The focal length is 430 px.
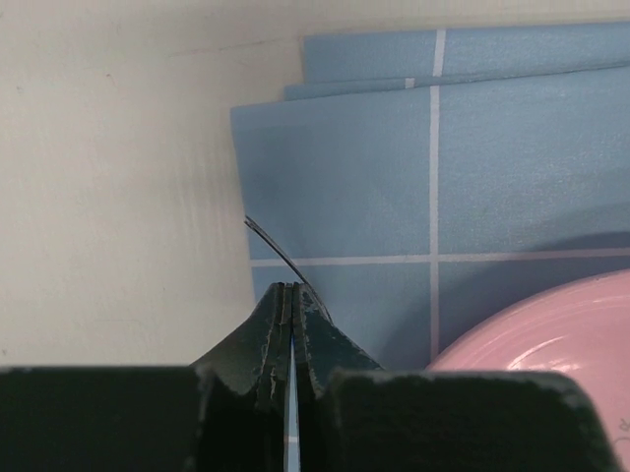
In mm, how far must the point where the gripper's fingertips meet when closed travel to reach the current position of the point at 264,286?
36

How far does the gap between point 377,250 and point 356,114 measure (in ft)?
0.171

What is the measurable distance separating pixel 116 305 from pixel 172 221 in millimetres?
50

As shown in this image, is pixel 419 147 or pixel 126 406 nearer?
pixel 126 406

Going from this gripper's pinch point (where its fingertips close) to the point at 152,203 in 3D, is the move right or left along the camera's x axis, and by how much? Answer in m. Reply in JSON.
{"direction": "left", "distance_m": 0.066}

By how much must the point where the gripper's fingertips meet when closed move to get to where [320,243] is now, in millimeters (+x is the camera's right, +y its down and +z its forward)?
(5, -7, 21)

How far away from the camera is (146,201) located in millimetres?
179

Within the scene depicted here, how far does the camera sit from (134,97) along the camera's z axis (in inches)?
6.70

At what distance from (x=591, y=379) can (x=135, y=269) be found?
18.8 cm

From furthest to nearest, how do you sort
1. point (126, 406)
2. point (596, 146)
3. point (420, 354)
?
1. point (420, 354)
2. point (596, 146)
3. point (126, 406)

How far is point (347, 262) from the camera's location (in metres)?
0.171

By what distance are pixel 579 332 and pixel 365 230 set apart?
0.276 ft

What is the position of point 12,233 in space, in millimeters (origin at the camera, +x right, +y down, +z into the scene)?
(-139, -1, 191)

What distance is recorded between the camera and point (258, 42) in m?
0.159

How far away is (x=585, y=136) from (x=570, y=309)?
0.060m

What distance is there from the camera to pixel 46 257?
0.628 ft

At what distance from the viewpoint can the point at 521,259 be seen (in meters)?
0.161

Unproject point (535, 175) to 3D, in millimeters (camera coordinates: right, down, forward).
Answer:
(80, -22, 154)

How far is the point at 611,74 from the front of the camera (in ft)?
0.466

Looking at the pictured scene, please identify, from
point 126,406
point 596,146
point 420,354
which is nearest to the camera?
point 126,406

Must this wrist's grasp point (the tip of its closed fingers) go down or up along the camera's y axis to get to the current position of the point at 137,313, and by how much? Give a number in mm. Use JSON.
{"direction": "down", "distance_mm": 25}

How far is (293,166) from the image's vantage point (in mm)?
166

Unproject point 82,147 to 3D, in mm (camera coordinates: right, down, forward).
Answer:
(-98, -38, 178)

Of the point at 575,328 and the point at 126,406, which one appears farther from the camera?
the point at 575,328

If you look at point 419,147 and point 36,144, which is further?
point 36,144

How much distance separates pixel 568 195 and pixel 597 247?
0.074 ft

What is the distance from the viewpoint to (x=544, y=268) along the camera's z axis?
6.32 inches
